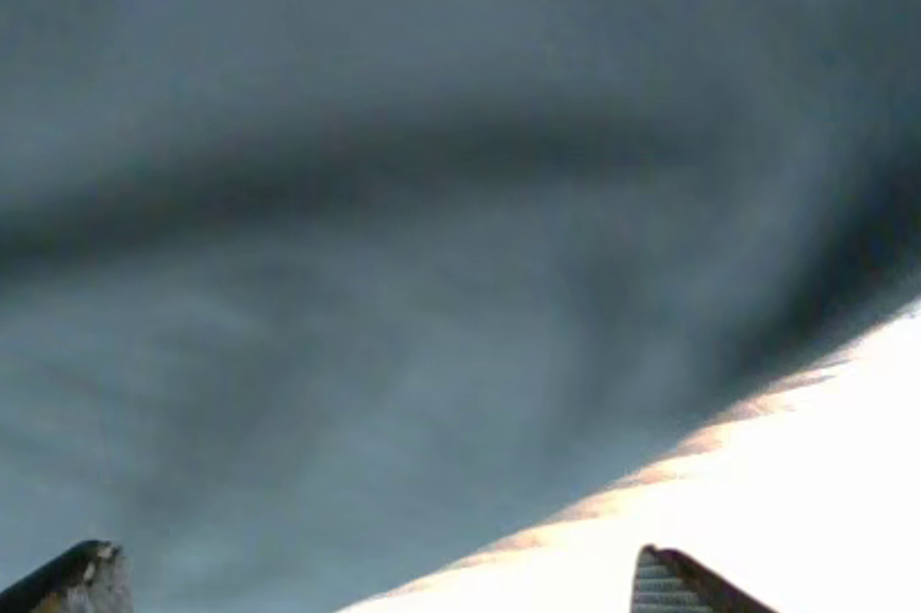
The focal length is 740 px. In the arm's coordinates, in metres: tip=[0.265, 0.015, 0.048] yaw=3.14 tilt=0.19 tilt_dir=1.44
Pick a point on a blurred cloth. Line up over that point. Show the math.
Blurred cloth: at (229, 200)
Spot straight below the gripper: (389, 303)
Gap right in the picture: about -0.029 m
Gap up in the picture: about 0.022 m
Picture right, in the arm's axes = (cos(yaw), sin(yaw)) = (cos(3.14), sin(3.14)) = (-1.000, 0.002)
Picture up, in the arm's axes = (-sin(yaw), cos(yaw)) = (-0.002, -1.000)
Move = gap right * picture right + gap up * picture up = -0.029 * (-1.000, 0.002) + 0.022 * (-0.002, -1.000) = (0.029, -0.022) m
Goal = tip + move = (0.265, 0.015) + (0.029, -0.022) = (0.294, -0.007) m
Distance to move = sqrt(0.029^2 + (-0.022)^2) = 0.036 m
Lined up to begin with (within 0.02 m)? 0.036 >= 0.02, so no
